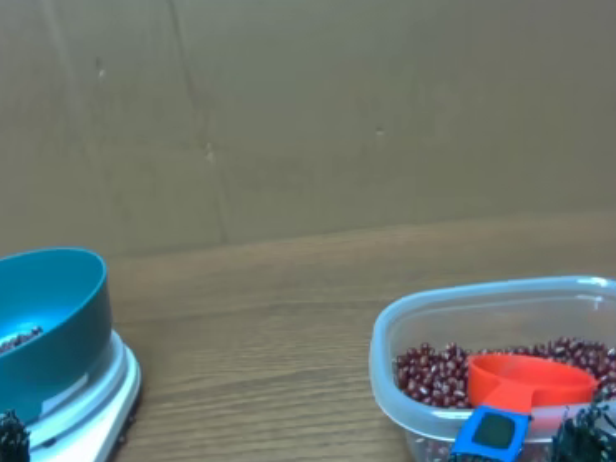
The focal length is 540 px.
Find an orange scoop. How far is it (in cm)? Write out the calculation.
Pixel: (512, 391)
Opposite edges: (469, 380), (593, 390)
Size in pixels = √((593 − 469)² + (390 − 380)²) = 124 px
Actual size ≈ 6.2 cm
Distance from the camera = focal length × actual size ÷ size in pixels = 540 × 6.2 ÷ 124 = 27.0 cm
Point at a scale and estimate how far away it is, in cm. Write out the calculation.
Pixel: (80, 426)
Opposite edges: (28, 422), (105, 461)
Size in pixels = √((105 − 28)² + (461 − 422)²) = 86 px
Actual size ≈ 5.6 cm
Distance from the camera = focal length × actual size ÷ size in pixels = 540 × 5.6 ÷ 86 = 35.2 cm
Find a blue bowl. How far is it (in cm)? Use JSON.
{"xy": [32, 289], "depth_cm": 44.9}
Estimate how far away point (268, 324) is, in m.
0.481
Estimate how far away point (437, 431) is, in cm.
25.1
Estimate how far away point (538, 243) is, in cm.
53.0
